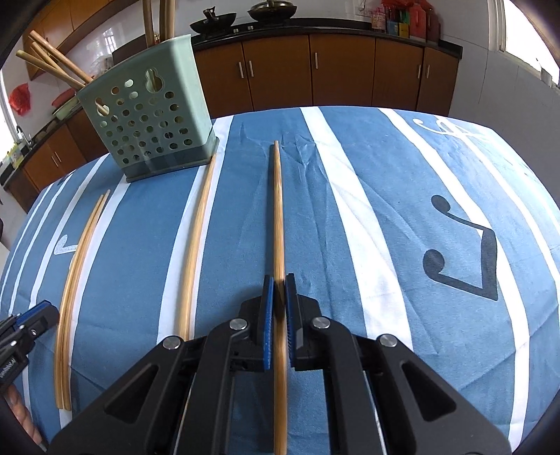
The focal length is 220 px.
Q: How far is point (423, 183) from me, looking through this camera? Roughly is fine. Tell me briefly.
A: Close to 18 cm.
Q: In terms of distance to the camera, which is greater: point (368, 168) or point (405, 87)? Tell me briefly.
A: My answer is point (405, 87).
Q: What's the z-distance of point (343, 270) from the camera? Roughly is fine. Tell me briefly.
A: I'd estimate 13 cm.
